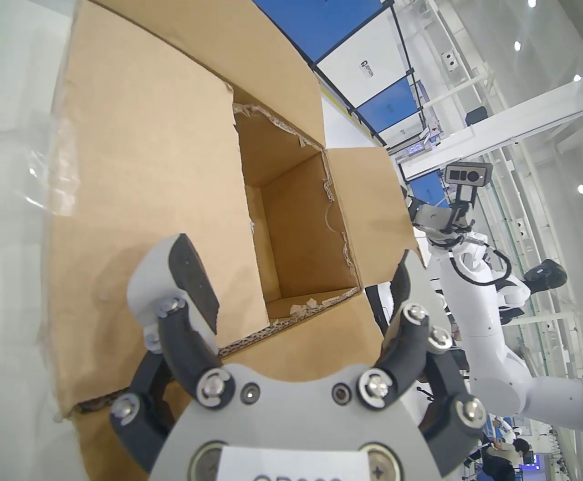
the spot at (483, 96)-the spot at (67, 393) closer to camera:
the spot at (67, 393)
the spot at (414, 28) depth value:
4585 millimeters
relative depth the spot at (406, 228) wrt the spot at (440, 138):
-5517 millimeters
